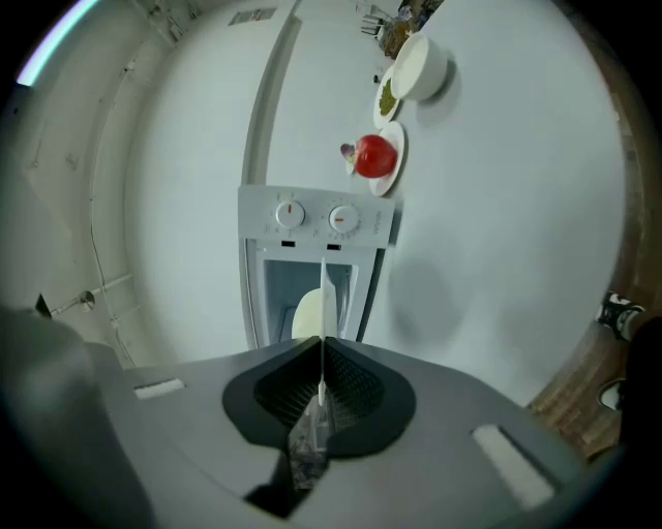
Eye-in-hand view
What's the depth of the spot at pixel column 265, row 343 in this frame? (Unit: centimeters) That's 33.0 cm.
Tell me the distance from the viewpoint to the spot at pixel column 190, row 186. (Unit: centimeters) It's roughly 99.4 cm from the lens.
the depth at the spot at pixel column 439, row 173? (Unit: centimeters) It's about 15.2 cm away.
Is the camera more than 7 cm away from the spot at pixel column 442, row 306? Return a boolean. True
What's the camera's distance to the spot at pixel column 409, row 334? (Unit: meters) Roughly 0.195 m.
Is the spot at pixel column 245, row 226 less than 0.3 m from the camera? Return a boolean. True
